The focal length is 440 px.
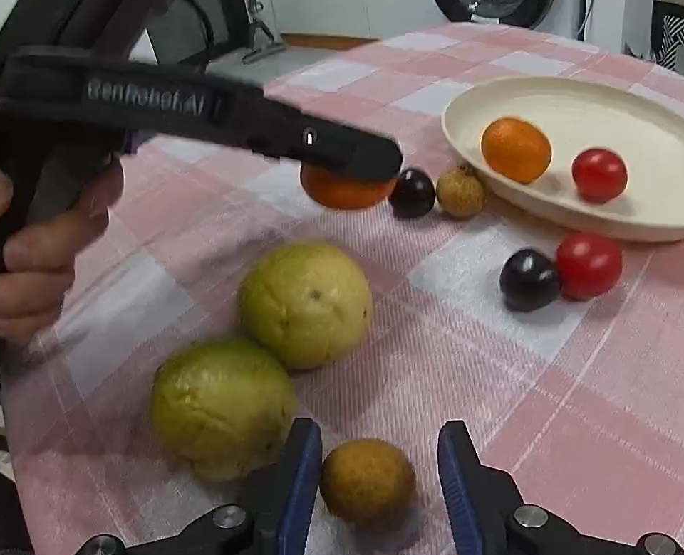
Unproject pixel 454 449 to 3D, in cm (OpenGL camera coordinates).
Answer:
(2.7, -4.1, -9.6)

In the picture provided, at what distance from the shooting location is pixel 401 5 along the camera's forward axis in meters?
1.681

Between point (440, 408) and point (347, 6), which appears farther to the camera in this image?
point (347, 6)

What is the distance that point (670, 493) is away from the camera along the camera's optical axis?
0.348 ft

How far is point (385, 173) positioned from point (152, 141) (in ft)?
1.061

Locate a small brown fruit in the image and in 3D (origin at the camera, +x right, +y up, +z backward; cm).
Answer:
(368, 482), at (0.7, -5.7, -11.2)

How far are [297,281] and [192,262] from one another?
11.5 cm

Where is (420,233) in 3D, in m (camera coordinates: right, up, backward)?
(0.040, 0.023, -0.223)

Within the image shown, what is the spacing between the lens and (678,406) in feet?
0.420

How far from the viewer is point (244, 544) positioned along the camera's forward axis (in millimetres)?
71

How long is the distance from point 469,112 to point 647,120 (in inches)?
5.97

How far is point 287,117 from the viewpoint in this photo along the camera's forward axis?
0.132m

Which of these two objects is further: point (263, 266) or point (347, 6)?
point (347, 6)

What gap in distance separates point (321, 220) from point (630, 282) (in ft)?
0.547

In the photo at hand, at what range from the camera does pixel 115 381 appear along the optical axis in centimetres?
18.7

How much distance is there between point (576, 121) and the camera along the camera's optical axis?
0.930 feet

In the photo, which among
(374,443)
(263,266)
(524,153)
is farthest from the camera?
(524,153)

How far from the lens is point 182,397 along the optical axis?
125 mm
